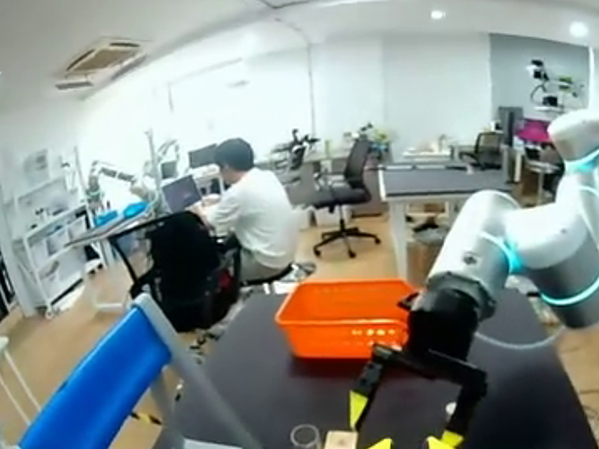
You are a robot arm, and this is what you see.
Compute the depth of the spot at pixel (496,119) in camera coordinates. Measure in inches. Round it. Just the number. 178
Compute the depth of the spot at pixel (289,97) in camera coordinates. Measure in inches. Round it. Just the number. 209
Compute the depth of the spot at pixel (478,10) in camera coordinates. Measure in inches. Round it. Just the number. 131
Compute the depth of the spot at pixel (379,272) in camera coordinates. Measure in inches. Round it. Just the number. 104
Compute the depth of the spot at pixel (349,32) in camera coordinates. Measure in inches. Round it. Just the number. 182
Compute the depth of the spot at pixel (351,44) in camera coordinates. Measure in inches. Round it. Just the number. 189
